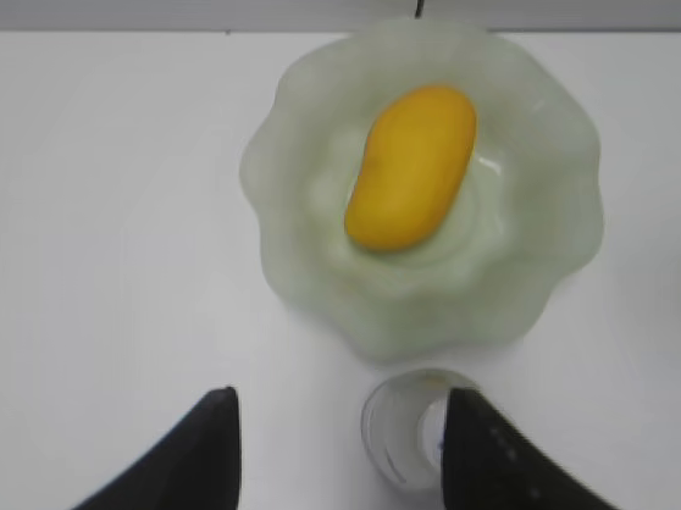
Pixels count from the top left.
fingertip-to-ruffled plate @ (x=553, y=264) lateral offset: Right 4.8 inches
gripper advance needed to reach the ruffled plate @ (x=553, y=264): 8.5 inches
